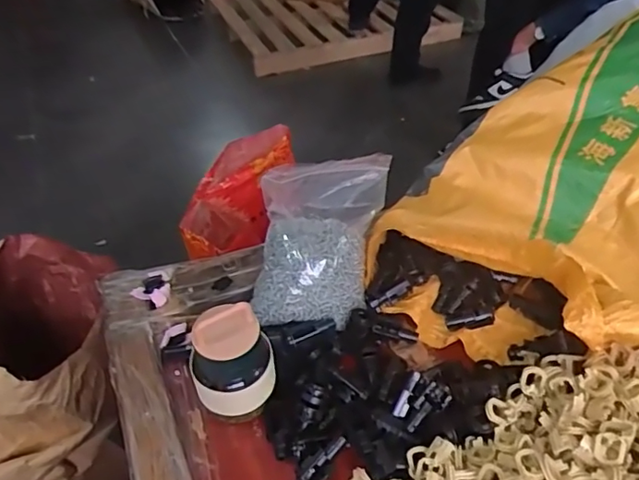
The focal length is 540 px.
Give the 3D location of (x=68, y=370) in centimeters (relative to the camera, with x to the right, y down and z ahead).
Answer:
(-35.8, 18.7, 76.6)

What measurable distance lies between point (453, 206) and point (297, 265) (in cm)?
20.4

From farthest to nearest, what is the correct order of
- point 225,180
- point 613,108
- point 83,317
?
point 83,317, point 225,180, point 613,108

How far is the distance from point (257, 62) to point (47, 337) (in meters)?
2.023

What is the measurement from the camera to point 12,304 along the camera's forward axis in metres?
1.044

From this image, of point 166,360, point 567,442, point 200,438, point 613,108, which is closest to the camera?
point 567,442

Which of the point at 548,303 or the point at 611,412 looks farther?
the point at 548,303

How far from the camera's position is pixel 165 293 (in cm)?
62.7

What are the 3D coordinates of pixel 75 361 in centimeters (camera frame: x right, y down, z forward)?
(-35.4, 17.6, 77.8)

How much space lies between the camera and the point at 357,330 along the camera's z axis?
605mm

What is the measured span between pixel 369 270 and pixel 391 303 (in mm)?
45

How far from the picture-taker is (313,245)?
0.581 metres

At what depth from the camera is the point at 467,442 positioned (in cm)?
48.1

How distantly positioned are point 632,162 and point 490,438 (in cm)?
34.6

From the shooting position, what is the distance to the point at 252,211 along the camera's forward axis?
3.232 feet

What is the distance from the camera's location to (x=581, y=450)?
43.0cm

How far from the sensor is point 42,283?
1030 mm

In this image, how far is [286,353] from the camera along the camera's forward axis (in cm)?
56.6

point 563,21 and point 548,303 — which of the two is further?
point 563,21

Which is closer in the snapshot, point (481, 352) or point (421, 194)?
point (481, 352)

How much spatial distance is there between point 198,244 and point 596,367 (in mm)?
534

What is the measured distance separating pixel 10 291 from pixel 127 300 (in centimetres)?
54.1

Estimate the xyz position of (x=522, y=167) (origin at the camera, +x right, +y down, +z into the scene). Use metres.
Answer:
(0.248, -0.089, 0.655)
